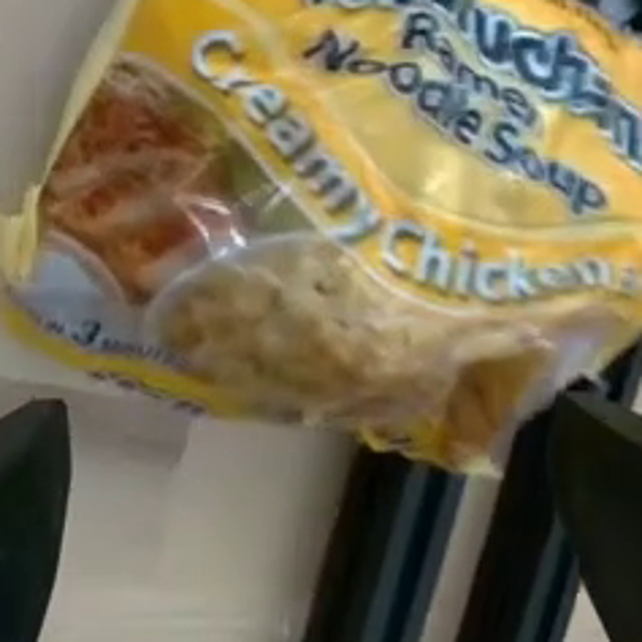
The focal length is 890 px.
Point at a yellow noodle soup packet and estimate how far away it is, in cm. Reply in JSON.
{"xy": [394, 174], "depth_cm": 15.6}
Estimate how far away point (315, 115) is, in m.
0.15
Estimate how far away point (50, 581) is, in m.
0.10
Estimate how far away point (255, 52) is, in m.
0.15
